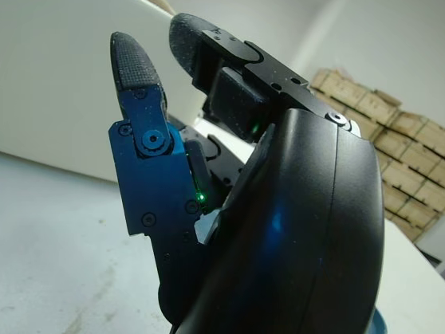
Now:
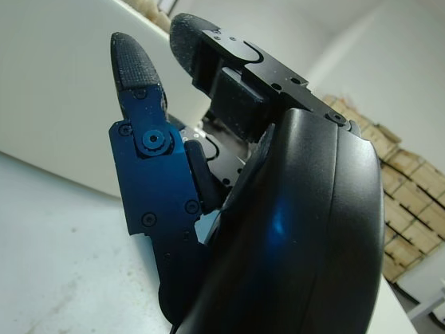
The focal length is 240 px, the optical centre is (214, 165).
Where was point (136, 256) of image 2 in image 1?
hidden
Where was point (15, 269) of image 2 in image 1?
[51, 262]
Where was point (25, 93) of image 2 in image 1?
[29, 90]
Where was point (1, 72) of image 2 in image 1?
[3, 71]
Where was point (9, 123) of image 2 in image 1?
[18, 125]
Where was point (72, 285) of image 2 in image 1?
[110, 271]
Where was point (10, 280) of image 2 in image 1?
[49, 273]
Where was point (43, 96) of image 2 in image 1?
[48, 91]
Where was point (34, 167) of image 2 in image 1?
[50, 167]
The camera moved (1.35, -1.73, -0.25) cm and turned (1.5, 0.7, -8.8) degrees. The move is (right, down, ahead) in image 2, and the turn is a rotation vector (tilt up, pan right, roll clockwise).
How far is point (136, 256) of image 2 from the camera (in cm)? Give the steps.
Match in image 1: hidden, so can't triangulate
Depth by eye ≈ 21.5 cm
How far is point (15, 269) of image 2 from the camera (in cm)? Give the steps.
Match in image 1: (51, 262)
Lens distortion: small
Without the rotation = (51, 262) rotated by (-1.5, -0.7, 8.8) degrees = (31, 243)
Shift in y = 243 - 269 = -26 px
Pixels from centre = 243 - 165 = 78 px
Depth = (focal length · move down - pixels from centre · move ahead) / shift = (240 · (-1.73) - 78 · (-0.25)) / (-26) = (-415.2 - (-19.5)) / (-26) = -395.7 / (-26) = 15.2 cm
